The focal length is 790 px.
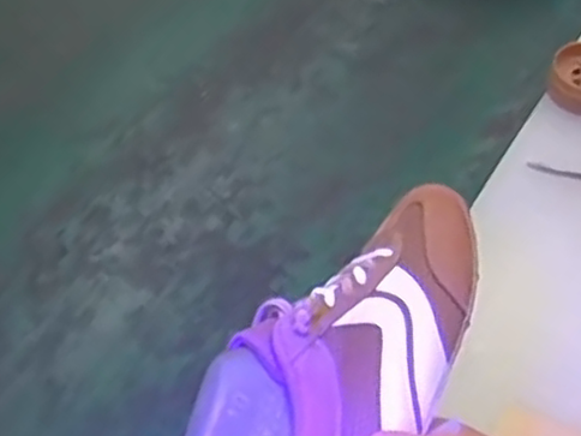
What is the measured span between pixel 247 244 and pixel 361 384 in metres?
0.400

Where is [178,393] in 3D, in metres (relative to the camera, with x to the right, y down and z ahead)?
(-0.096, 0.148, 0.723)

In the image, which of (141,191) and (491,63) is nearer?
(141,191)

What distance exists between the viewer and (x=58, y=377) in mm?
730

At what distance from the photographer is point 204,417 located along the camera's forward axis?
1.262 ft

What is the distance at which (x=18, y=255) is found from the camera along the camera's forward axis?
0.822 metres

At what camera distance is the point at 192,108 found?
2.929ft

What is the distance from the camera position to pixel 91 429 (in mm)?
703

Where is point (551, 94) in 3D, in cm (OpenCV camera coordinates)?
(26.5, -12.5, 77.7)

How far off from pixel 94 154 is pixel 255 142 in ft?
0.583

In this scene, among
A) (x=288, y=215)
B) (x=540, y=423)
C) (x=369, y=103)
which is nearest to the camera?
(x=540, y=423)

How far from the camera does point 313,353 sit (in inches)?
15.46

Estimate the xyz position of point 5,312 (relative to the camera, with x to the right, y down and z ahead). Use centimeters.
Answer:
(-26.6, 8.5, 77.9)

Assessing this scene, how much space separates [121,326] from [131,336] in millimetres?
15

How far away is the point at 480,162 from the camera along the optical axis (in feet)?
2.633

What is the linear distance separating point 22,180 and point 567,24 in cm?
67.5

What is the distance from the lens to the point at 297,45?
0.949 metres

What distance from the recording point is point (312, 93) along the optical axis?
0.909 metres

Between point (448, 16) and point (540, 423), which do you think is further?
point (448, 16)

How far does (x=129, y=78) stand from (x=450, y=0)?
412 mm

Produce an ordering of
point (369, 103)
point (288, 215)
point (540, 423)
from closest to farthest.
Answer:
point (540, 423) < point (288, 215) < point (369, 103)

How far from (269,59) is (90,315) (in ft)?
1.179
